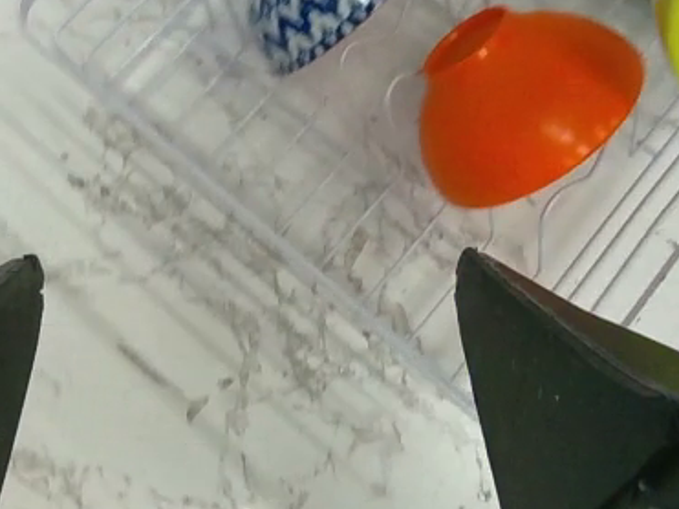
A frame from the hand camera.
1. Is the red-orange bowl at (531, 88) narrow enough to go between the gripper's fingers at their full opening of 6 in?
Yes.
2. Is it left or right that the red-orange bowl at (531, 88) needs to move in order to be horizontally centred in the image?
Left.
